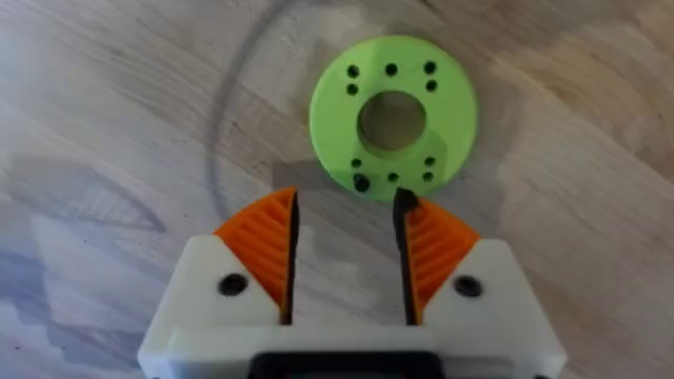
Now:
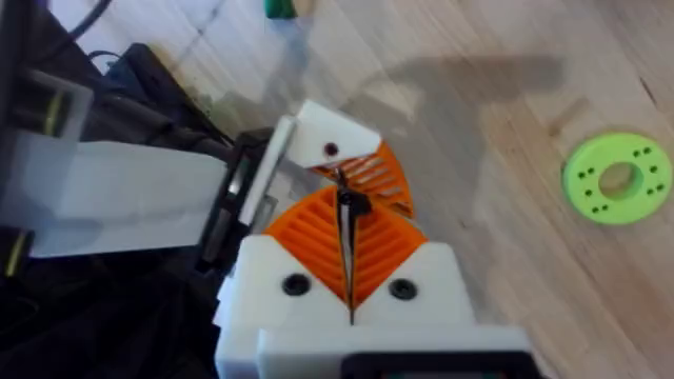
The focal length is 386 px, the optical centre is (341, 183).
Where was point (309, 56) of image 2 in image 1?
out of view
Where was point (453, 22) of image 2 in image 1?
out of view
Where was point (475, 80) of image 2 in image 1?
[148, 74]
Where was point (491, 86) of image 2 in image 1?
[176, 76]
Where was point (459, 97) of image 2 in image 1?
[142, 109]
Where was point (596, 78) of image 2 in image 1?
[326, 0]
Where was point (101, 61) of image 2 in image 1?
out of view
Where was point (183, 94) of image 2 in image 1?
out of view
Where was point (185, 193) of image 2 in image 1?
out of view
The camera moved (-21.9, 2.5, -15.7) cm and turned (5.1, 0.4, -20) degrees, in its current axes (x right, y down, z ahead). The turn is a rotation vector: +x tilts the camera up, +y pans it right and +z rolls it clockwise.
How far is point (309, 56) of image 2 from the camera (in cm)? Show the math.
Same point in image 1: out of view, so can't triangulate
Estimated depth ≈ 40.4 cm
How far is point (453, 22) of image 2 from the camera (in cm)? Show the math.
Same point in image 1: out of view, so can't triangulate
Estimated depth ≈ 37.1 cm
